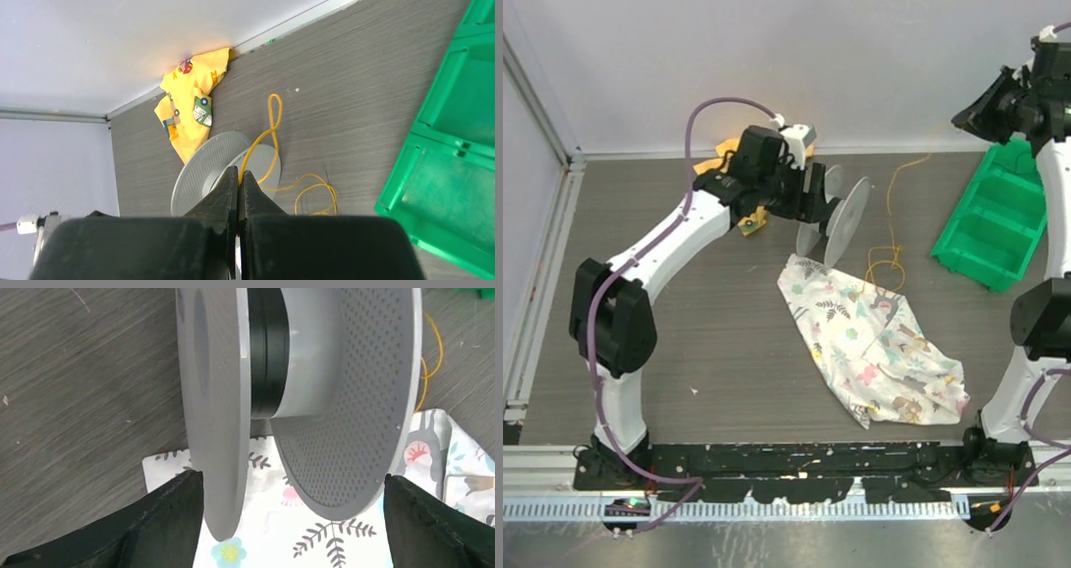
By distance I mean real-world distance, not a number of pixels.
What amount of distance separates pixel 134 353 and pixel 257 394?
0.479 ft

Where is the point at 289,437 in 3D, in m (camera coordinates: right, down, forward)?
(0.027, 0.006, 0.262)

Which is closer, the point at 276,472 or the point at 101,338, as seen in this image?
the point at 101,338

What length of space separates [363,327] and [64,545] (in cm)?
13.7

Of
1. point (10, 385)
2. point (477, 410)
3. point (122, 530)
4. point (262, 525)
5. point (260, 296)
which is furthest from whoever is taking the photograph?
point (477, 410)

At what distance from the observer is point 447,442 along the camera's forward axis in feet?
1.218

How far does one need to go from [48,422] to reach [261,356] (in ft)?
0.587

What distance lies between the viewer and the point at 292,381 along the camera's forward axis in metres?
0.199

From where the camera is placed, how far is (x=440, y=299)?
0.375 meters

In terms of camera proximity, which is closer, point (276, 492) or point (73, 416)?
point (73, 416)

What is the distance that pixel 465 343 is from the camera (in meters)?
0.381

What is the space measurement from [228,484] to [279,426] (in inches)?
4.70

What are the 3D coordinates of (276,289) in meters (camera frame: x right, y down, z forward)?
(0.014, -0.064, 0.198)

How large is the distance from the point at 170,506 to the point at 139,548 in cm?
2.3

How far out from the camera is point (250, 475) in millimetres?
330

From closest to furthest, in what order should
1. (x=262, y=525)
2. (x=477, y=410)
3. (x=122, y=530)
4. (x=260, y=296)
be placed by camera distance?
(x=122, y=530)
(x=260, y=296)
(x=262, y=525)
(x=477, y=410)

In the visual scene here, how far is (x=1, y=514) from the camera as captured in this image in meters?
0.294

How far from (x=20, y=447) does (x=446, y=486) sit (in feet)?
1.109

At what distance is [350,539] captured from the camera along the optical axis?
1.137ft

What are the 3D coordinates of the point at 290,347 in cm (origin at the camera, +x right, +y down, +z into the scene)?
(2.0, -3.7, 19.3)

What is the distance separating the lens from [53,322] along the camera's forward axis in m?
0.303

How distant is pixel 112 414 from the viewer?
31.1 cm

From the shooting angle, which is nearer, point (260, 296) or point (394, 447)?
point (394, 447)
